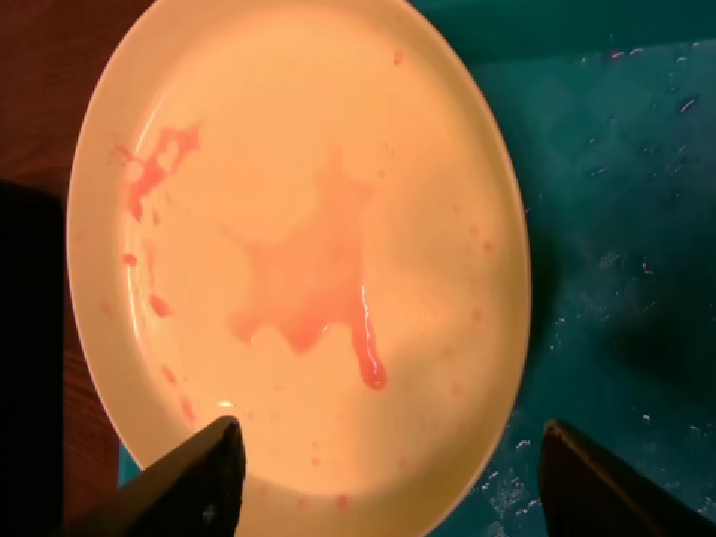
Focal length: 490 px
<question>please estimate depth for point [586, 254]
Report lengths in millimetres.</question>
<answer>About 121 mm.</answer>
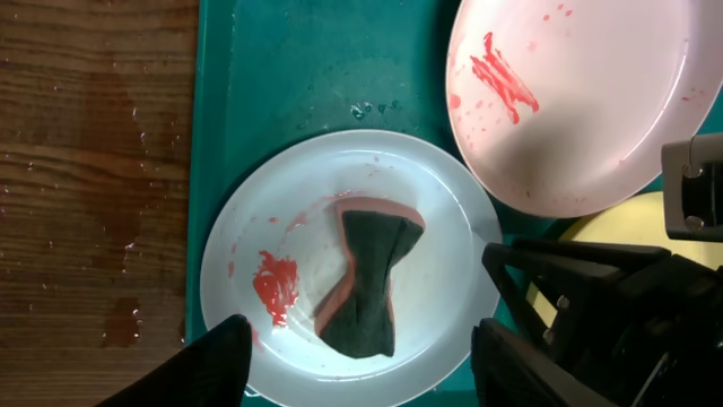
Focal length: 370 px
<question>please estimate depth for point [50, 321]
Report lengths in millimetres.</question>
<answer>About 212 mm.</answer>
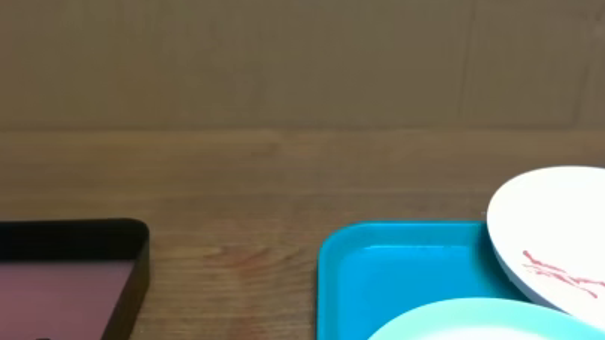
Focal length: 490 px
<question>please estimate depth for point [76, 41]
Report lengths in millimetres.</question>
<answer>About 588 mm.</answer>
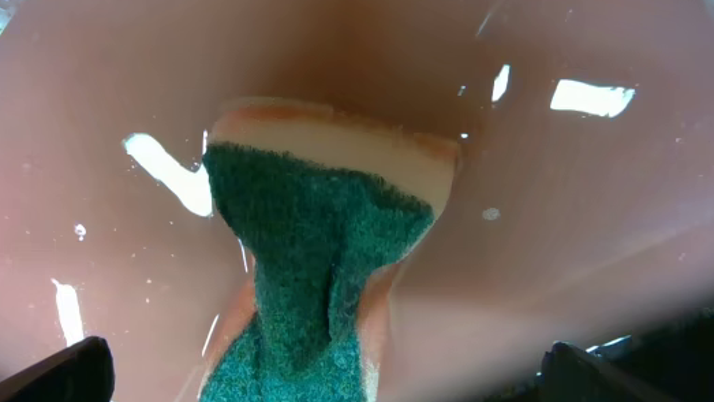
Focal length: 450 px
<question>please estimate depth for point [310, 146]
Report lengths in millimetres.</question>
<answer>About 86 mm.</answer>
